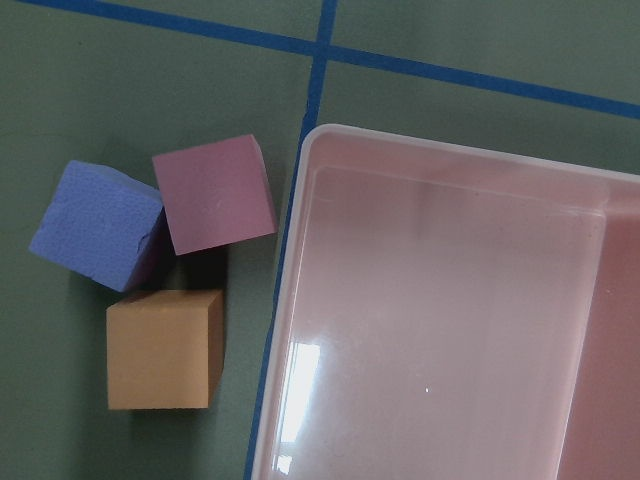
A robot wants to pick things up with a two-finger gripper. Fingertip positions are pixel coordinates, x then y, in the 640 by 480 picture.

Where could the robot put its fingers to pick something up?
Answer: [[167, 144], [188, 266]]

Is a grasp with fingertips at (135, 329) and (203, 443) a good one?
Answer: No

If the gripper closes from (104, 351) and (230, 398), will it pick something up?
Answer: Yes

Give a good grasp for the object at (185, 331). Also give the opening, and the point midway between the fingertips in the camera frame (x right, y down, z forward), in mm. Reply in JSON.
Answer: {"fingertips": [[169, 274], [178, 409]], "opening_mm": 89, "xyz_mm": [-95, 68, 298]}

